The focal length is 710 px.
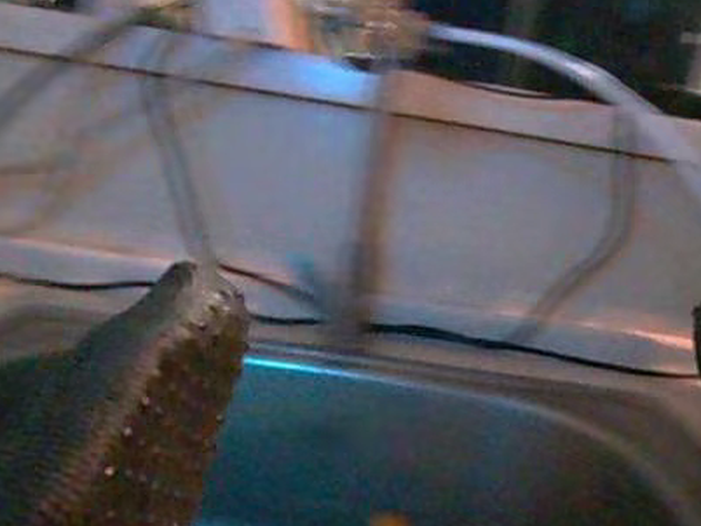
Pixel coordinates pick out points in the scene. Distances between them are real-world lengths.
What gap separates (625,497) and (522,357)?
0.545 ft

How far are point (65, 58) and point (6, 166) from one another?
0.11m

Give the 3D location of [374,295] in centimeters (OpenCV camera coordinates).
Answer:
(2.2, 2.9, 61.6)

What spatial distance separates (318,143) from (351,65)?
7.1cm

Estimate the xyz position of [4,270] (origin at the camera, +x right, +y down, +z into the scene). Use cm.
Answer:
(-29.7, 0.7, 63.6)

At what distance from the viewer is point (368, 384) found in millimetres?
552

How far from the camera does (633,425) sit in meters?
0.52

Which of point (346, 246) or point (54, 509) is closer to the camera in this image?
point (54, 509)

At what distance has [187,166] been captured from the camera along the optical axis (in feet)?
2.01

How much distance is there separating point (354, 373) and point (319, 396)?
3.2 cm

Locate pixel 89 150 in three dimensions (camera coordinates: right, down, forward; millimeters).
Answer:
(-220, -95, 615)

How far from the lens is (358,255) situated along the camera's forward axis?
59.5 cm

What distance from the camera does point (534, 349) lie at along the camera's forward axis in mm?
622

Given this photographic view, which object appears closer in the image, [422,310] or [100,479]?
[100,479]

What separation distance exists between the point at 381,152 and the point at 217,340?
19.91 inches

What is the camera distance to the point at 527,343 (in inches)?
24.45

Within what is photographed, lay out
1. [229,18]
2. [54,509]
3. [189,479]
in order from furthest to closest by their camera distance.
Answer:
[229,18], [189,479], [54,509]

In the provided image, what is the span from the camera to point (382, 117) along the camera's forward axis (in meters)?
0.57

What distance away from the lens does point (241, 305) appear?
0.09 metres

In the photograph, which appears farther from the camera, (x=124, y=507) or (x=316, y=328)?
(x=316, y=328)

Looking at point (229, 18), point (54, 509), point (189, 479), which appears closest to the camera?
point (54, 509)

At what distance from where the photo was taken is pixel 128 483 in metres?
0.07
